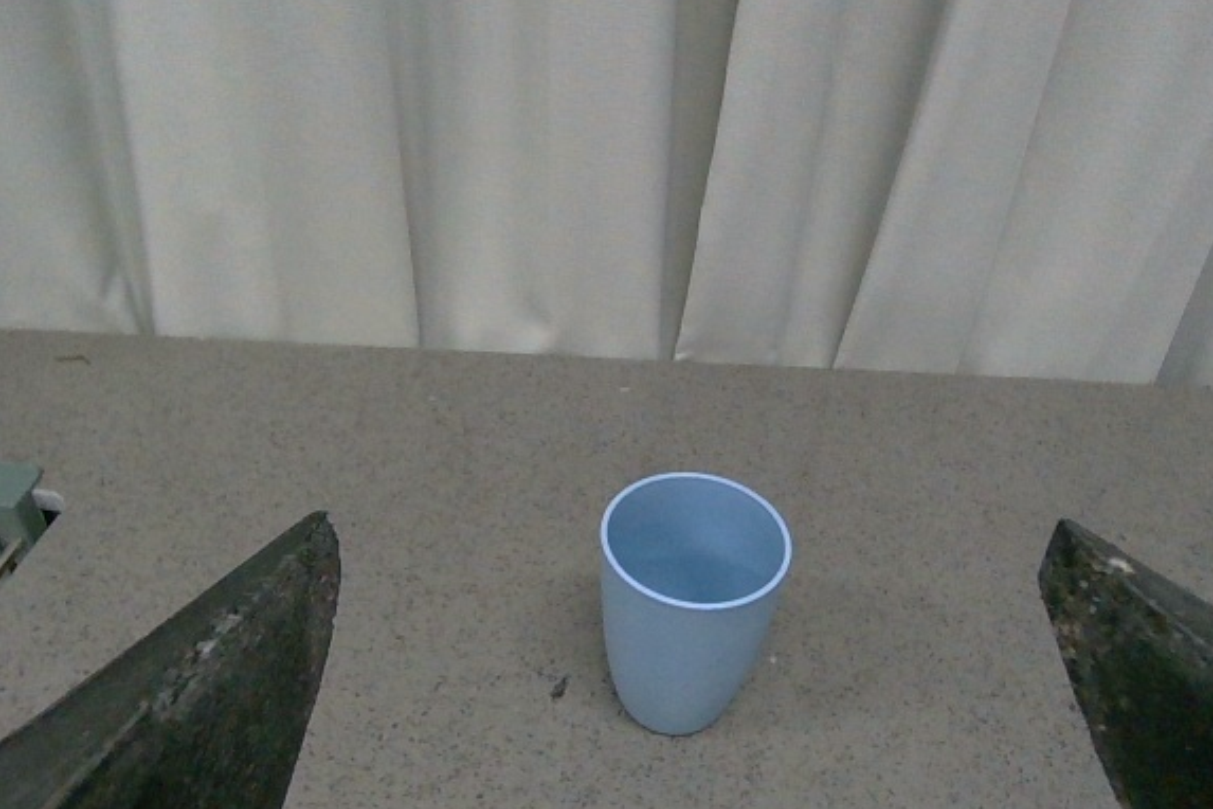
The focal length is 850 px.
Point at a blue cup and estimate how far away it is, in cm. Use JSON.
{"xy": [695, 545], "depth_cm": 39.9}
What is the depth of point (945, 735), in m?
0.398
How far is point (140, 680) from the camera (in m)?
0.069
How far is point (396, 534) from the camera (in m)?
0.488
